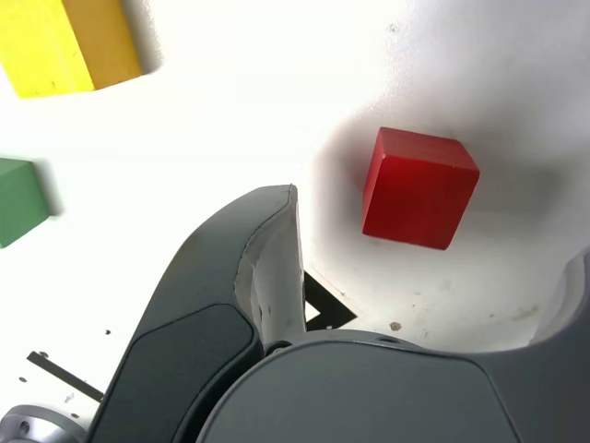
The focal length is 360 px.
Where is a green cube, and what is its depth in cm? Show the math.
Location: (23, 207)
Edge pixels: (24, 161), (24, 233)
Apparent span = 233 - 161 = 72 px
Physical span ~ 4.5 cm
Distance = focal length * physical span / apparent span = 360 * 4.5 / 72 = 22.5 cm
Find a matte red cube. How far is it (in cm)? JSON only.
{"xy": [422, 175], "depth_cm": 14.7}
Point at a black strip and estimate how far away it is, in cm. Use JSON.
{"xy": [35, 359], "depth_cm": 34.2}
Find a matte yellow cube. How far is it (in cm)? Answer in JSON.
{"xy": [62, 46], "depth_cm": 14.3}
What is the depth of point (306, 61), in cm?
16.9
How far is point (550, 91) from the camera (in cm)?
15.9
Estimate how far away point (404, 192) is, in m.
0.15
